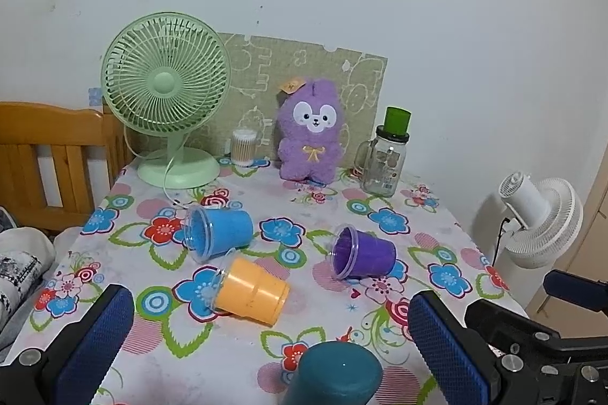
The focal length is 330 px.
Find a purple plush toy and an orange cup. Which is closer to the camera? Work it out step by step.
Purple plush toy: pixel (311, 114), depth ≈ 66.6 cm
Orange cup: pixel (254, 294), depth ≈ 34.2 cm
Comparison: 34.2 < 66.6
Closer to the camera: orange cup
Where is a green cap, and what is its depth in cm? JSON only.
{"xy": [398, 117], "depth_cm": 61.3}
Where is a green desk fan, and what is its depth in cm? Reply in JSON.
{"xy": [165, 71], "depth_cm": 47.0}
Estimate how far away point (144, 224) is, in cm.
50.8
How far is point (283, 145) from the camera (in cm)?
69.4
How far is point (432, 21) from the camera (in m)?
0.642
